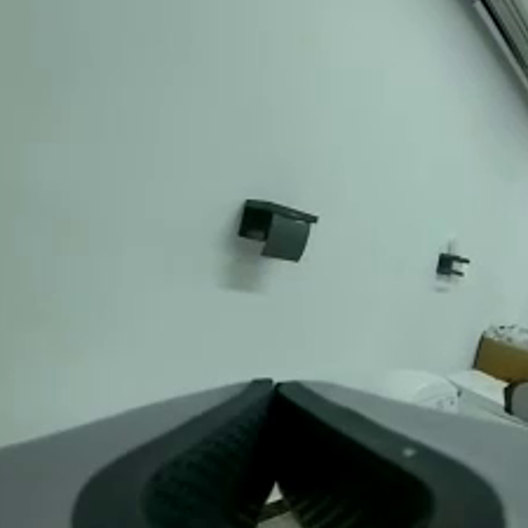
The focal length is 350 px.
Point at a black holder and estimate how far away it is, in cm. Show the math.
Pixel: (280, 228)
Opposite edges: (240, 219), (307, 242)
Size in the image = √((307 - 240)² + (242 - 219)²) = 71 px
True size ≈ 18.1 cm
Depth = focal length × true size / size in the image = 350 × 18.1 / 71 = 89.2 cm
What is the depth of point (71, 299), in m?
0.671
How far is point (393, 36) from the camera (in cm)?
128.5
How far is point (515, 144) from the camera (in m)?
2.284
